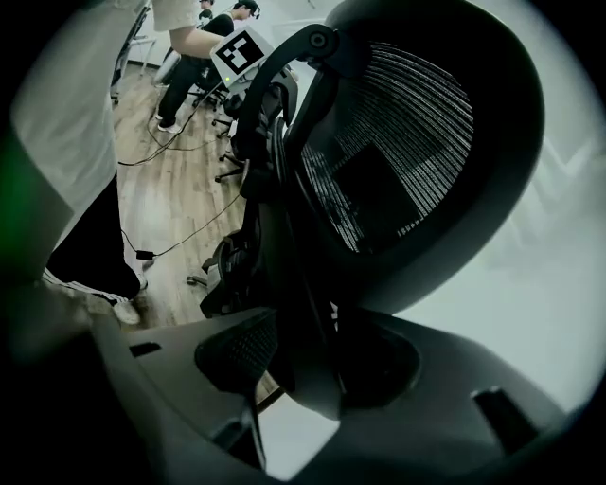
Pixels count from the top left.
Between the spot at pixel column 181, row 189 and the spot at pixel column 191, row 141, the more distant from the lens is the spot at pixel column 191, row 141.
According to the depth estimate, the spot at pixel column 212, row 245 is 972 mm from the camera.
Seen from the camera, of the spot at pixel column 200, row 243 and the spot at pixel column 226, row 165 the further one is the spot at pixel column 226, row 165.
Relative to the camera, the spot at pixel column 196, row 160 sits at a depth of 1133 mm.
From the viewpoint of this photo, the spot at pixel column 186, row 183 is 982 mm away.
